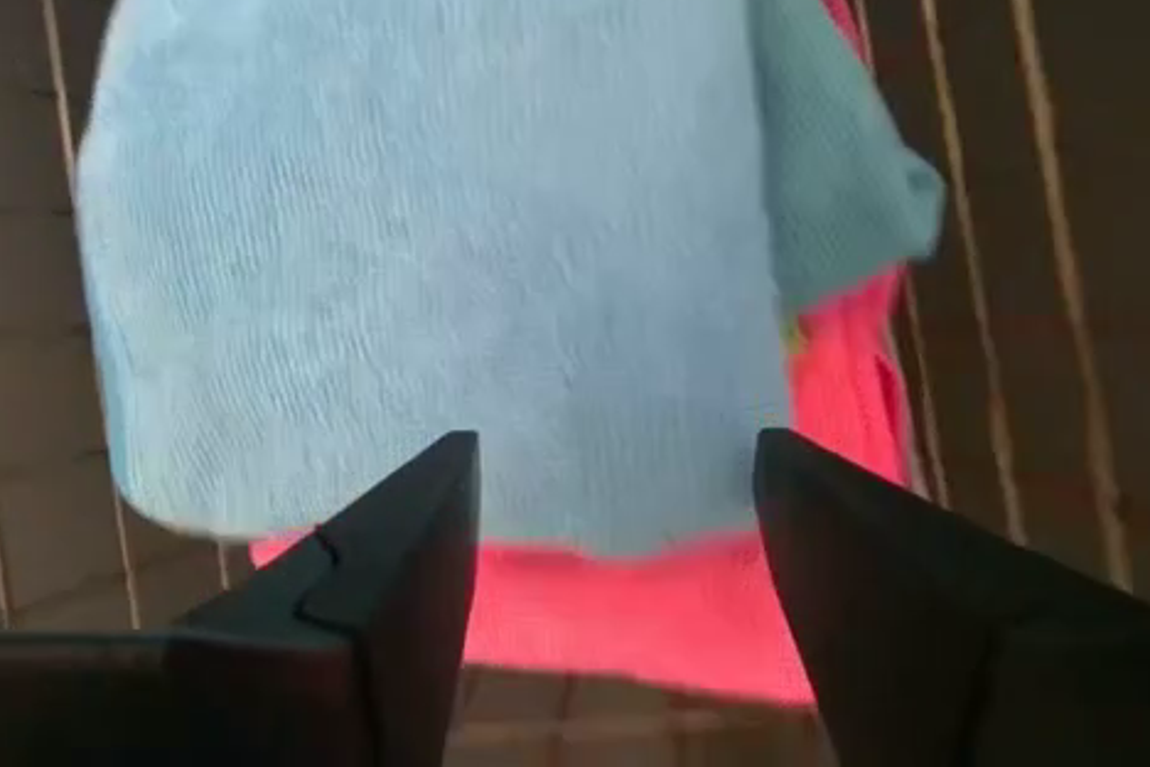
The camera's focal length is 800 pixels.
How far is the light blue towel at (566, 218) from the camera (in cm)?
15.1
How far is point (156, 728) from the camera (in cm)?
3.6
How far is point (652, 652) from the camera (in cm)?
14.5
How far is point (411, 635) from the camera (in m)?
0.07
